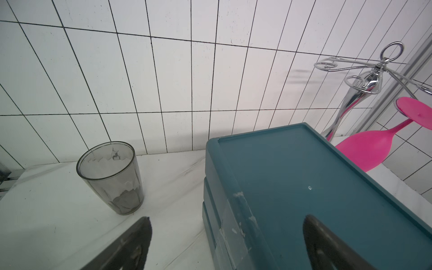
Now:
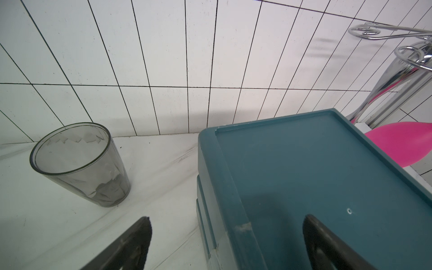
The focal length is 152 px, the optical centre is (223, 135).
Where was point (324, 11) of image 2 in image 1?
[296, 51]
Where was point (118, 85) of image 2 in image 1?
[136, 112]
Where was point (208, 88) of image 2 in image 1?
[209, 111]
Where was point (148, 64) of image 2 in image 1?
[161, 95]
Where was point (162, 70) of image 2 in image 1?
[172, 99]
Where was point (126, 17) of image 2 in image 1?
[147, 63]
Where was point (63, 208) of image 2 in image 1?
[87, 217]
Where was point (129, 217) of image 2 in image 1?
hidden
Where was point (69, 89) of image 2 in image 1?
[97, 116]
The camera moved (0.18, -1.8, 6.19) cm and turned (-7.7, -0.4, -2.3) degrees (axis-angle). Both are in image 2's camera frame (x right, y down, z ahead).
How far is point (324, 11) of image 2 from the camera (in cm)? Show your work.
Same point in image 1: (296, 51)
Lens distortion: small, but non-square pixels can throw off triangulation
Depth: about 29.5 cm
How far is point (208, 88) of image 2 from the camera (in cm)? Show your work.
Same point in image 1: (209, 111)
Lens distortion: small
Without the rotation = (209, 111) rotated by (7.7, 0.4, 2.3) degrees = (211, 89)
Disparity in x = 211 - 208 = 3 px, too small to triangulate
Depth: about 35.4 cm
